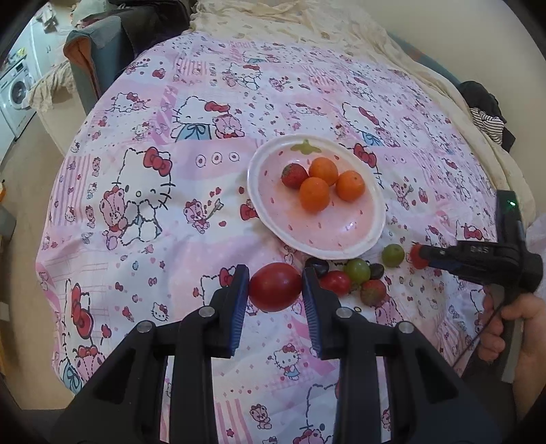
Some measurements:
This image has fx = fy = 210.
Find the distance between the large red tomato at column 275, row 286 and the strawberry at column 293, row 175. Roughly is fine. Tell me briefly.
Roughly 179 mm in a straight line.
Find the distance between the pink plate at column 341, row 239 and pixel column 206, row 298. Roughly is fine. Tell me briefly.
Roughly 175 mm in a straight line.
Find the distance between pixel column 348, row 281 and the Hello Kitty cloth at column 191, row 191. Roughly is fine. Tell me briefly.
Roughly 212 mm in a straight line.
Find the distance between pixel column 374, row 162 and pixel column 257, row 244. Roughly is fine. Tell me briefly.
Roughly 248 mm in a straight line.
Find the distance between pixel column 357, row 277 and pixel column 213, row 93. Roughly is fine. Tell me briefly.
Roughly 382 mm in a straight line.
